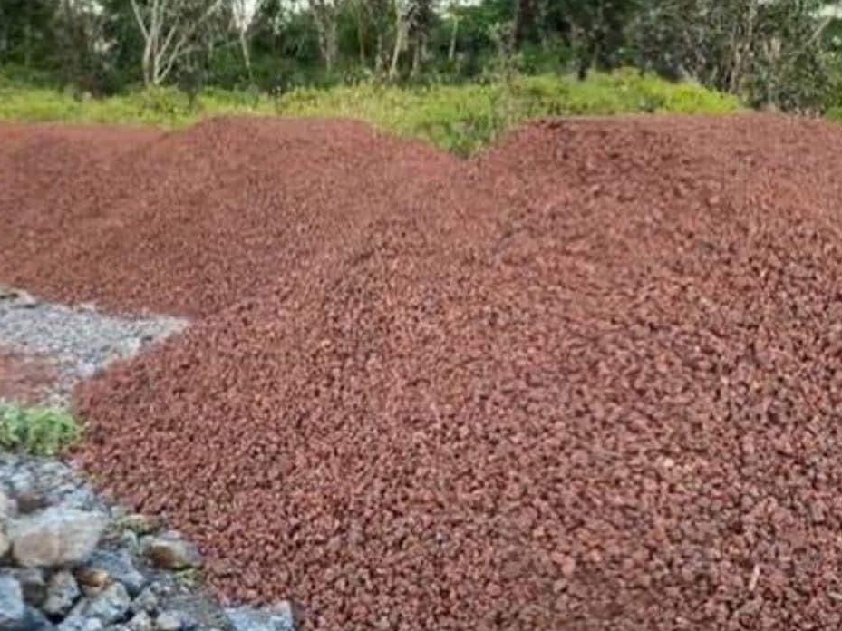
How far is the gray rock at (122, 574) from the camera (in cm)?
247.9
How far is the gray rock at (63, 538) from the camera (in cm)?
239.5
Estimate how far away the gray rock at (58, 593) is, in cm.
230.7
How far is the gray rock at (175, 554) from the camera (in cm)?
257.0
